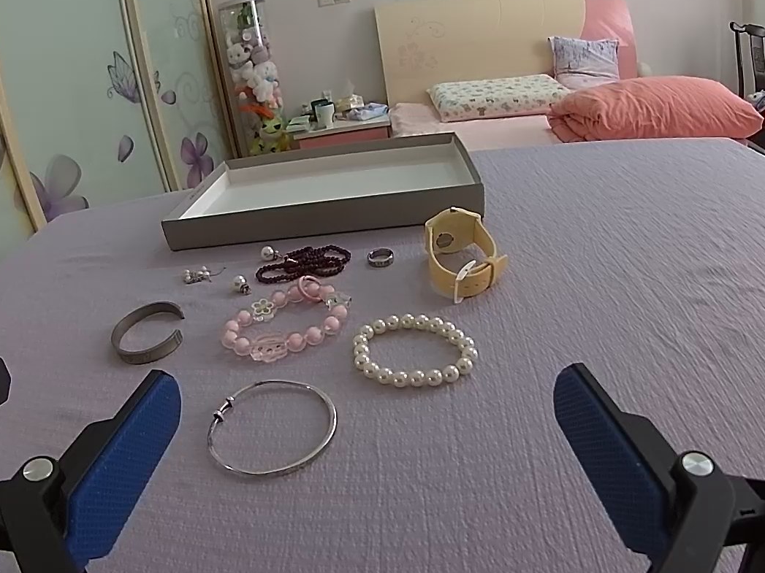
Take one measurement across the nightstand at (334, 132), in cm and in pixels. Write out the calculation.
Actual size ≈ 46.9 cm
Edges: (293, 139), (390, 125)
Size in the image = √((390 − 293)² + (139 − 125)²) = 98 px
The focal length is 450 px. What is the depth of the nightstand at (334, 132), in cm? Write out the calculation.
Distance from the camera = focal length × actual size ÷ size in the image = 450 × 46.9 ÷ 98 = 215.4 cm
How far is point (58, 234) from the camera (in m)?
0.574
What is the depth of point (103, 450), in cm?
7.0
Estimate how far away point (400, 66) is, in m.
2.229
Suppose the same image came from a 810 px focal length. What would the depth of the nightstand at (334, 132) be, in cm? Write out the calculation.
Distance from the camera = focal length × actual size ÷ size in the image = 810 × 46.9 ÷ 98 = 387.6 cm
